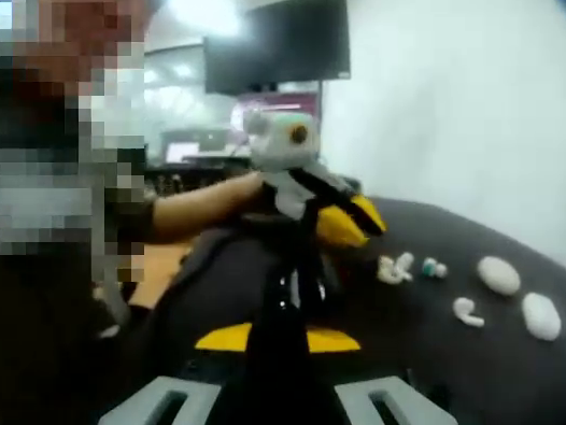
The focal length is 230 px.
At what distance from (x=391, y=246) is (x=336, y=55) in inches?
24.42

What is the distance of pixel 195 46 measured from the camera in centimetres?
215.9

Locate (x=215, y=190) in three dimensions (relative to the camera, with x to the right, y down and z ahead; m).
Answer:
(-0.095, -0.031, 0.313)

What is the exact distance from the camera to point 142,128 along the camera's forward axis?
7.456ft

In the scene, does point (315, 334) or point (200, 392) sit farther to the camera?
point (315, 334)

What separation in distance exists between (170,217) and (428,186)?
0.854 metres

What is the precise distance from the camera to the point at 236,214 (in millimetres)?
324

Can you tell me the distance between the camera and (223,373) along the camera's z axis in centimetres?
6.4

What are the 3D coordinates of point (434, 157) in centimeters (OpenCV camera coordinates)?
(56.2, -20.9, 69.7)

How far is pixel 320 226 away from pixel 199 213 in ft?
0.592

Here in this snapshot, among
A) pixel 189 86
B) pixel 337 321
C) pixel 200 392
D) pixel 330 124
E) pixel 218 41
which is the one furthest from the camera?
pixel 189 86

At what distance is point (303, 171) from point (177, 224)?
0.619ft

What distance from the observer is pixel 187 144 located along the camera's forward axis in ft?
7.848

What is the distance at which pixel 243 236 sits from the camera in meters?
0.287

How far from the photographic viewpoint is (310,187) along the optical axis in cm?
26.2

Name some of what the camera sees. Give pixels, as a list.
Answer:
- cases (499, 274)

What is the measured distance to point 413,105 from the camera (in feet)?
2.541

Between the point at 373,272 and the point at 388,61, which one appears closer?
the point at 373,272
